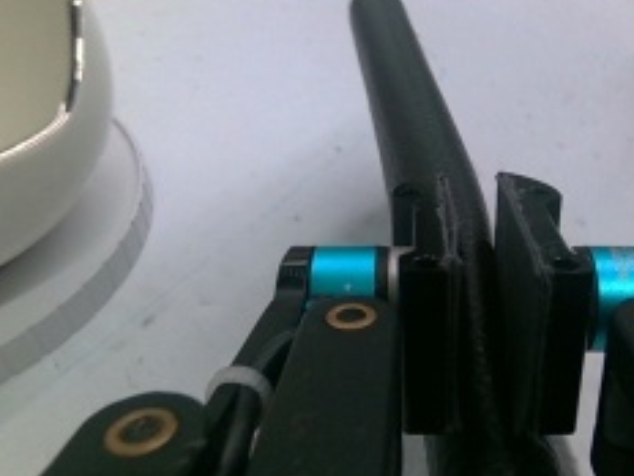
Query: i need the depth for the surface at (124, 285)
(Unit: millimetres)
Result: Roughly 227 millimetres.
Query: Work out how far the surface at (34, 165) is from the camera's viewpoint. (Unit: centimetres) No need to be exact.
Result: Roughly 17 centimetres.
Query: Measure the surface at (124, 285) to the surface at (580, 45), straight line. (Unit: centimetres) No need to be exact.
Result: Roughly 31 centimetres.
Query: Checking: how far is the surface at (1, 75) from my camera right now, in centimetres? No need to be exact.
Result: Roughly 22 centimetres.
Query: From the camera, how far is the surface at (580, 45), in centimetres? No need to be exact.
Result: Roughly 37 centimetres.
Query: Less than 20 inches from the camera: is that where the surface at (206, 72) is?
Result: Yes.
